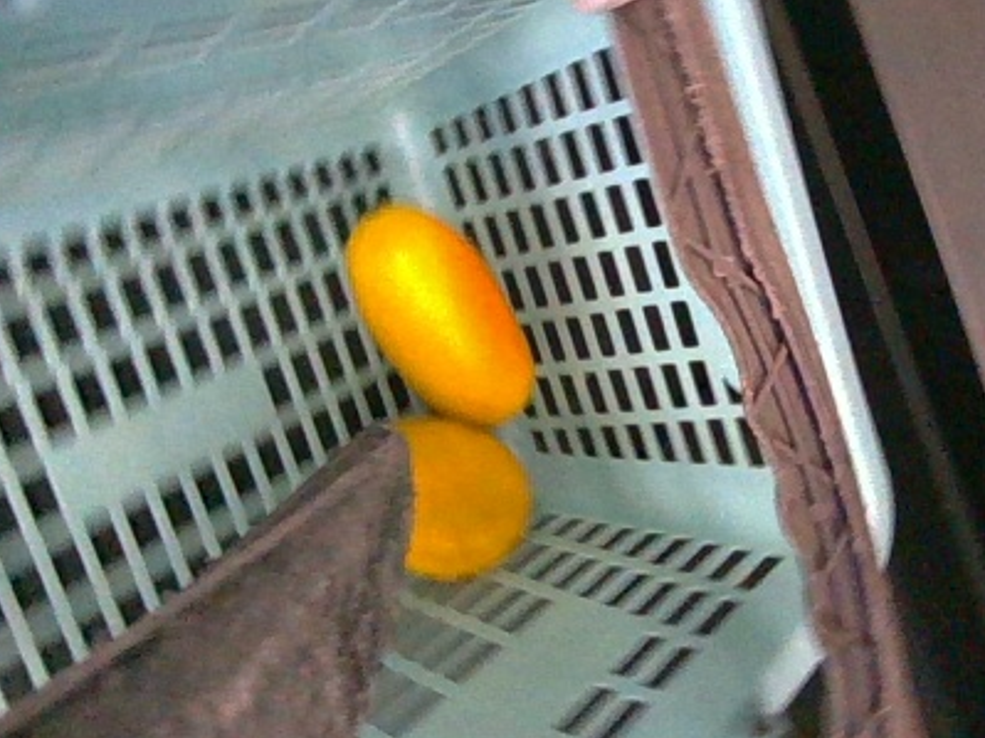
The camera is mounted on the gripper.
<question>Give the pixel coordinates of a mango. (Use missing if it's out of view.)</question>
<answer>(443, 307)</answer>
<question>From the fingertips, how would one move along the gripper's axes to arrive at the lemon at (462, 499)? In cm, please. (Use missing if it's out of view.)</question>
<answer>left: 8.2 cm, then down: 24.1 cm, then forward: 23.5 cm</answer>
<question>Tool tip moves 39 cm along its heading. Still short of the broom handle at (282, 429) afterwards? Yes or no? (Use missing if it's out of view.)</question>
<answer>missing</answer>
